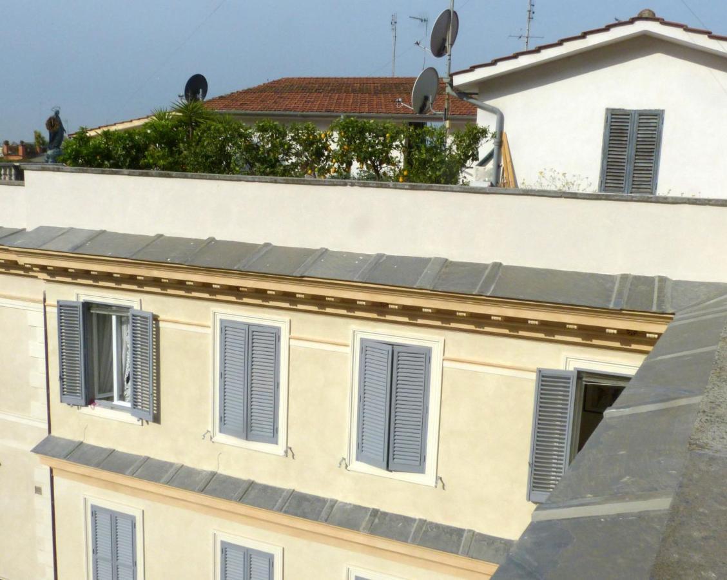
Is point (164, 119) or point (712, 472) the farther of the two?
point (164, 119)

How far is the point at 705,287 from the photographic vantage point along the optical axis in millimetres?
7633

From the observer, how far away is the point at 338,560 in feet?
31.4

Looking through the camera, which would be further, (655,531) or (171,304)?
(171,304)

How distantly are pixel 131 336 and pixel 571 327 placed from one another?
6.29 meters

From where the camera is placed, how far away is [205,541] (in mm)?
10484

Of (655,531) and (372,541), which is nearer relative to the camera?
(655,531)

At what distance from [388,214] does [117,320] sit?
473 cm

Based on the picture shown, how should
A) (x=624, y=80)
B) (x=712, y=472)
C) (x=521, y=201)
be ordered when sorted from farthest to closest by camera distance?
1. (x=624, y=80)
2. (x=521, y=201)
3. (x=712, y=472)

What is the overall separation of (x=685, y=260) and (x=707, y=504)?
664 cm

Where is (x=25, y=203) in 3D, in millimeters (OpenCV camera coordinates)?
(-5658, -1440, 12125)

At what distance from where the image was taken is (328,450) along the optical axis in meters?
9.62

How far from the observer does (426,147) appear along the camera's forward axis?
11.8 meters

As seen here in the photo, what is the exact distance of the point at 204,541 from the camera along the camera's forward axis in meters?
10.5

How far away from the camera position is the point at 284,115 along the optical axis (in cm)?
2052

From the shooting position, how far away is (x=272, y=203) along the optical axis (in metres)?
9.79

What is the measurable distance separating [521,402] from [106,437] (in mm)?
6514

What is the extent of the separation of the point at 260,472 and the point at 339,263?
128 inches

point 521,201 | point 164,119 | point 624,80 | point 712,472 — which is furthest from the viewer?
point 164,119

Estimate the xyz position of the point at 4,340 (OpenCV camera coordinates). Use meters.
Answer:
(-6.09, 0.86, 12.28)

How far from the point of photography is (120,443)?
437 inches

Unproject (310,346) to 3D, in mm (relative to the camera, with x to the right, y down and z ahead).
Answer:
(-697, 740, 9500)

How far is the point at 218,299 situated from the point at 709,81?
8531mm
